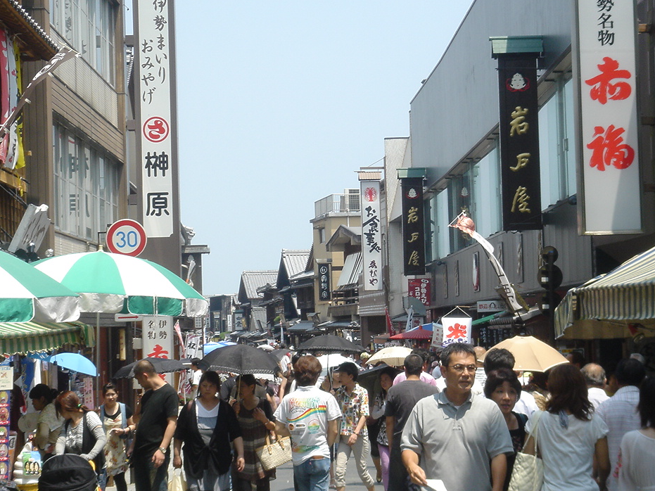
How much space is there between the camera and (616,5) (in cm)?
1485

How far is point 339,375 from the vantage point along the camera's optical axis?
13964 millimetres

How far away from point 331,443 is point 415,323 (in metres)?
28.5

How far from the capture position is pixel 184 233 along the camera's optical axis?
5527cm

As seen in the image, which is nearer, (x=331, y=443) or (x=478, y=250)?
(x=331, y=443)

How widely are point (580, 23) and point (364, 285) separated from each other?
126 feet

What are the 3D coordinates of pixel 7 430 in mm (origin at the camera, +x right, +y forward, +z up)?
(-4096, 13690, -2374)

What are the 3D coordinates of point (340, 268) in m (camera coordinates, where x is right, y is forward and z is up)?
(0.91, 71.72, -1.56)

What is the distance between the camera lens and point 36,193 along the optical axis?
18.5 metres

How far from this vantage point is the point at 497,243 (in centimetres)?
2777

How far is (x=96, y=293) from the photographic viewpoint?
977cm

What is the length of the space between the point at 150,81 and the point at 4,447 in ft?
27.9

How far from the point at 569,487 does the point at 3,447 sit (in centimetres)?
925

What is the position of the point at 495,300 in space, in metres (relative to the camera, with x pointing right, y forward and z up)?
(4.41, 27.52, -1.45)

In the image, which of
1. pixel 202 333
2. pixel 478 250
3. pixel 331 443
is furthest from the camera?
pixel 202 333

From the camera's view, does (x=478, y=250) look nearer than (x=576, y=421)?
No

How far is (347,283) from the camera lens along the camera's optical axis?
6546 cm

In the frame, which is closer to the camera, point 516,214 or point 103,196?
point 516,214

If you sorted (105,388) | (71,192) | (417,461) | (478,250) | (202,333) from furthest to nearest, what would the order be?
(202,333) > (478,250) > (71,192) > (105,388) > (417,461)

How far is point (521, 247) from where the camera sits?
79.5 ft

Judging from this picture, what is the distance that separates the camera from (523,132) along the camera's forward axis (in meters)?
20.4

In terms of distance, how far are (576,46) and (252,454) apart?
7.51 m

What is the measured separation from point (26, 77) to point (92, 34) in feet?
17.6
